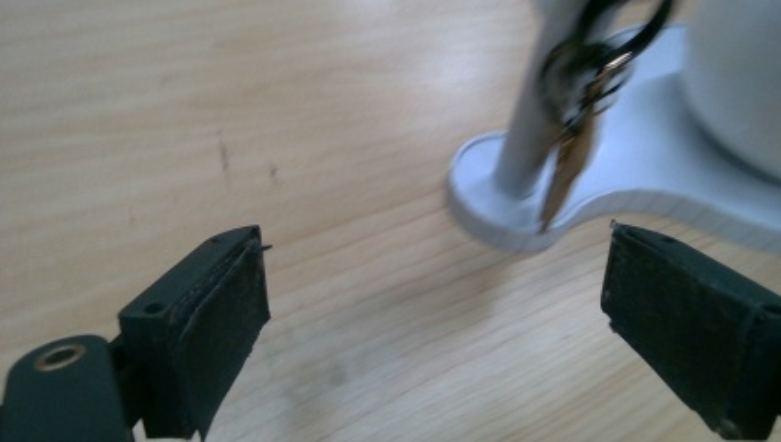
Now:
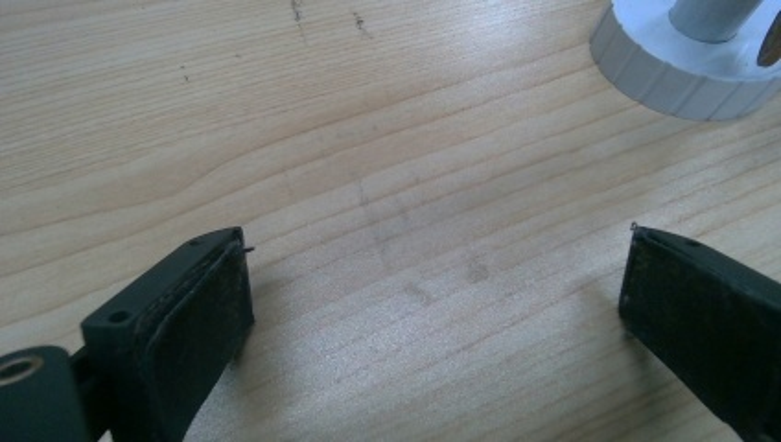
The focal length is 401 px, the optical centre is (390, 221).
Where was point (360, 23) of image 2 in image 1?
[273, 173]
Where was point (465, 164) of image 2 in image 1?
[340, 291]
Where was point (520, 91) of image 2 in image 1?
[388, 230]
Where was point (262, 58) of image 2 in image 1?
[194, 202]
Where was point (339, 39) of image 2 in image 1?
[256, 186]
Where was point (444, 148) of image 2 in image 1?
[326, 278]
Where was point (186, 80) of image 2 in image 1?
[132, 221]
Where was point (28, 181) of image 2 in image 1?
out of view
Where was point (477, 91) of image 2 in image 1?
[356, 230]
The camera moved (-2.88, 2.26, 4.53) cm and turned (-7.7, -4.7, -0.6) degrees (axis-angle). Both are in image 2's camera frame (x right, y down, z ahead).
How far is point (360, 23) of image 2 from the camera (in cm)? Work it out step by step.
Same point in image 1: (273, 173)
Lens distortion: small
Corrected for the turn = (273, 173) rotated by (7.7, 4.7, 0.6) degrees = (306, 118)
Shift in y = 118 - 23 = 95 px
Pixels from centre = 118 - 221 = -103 px
Depth = (focal length × move down - pixels from centre × move ahead) / shift = (401 × 2.26 - (-103) × 4.53) / 95 = (906.26 - (-466.59)) / 95 = 1372.85 / 95 = 14.5 cm
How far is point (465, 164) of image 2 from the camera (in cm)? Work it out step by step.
Same point in image 1: (340, 291)
Lens distortion: small
Corrected for the turn = (340, 291) rotated by (7.7, 4.7, 0.6) degrees = (373, 236)
Shift in x = 373 - 465 = -92 px
Pixels from centre = 373 - 390 = -17 px
Depth = (focal length × move right - pixels from centre × move ahead) / shift = (401 × (-2.88) - (-17) × 4.53) / (-92) = (-1154.88 - (-77.01)) / (-92) = -1077.87 / (-92) = 11.7 cm
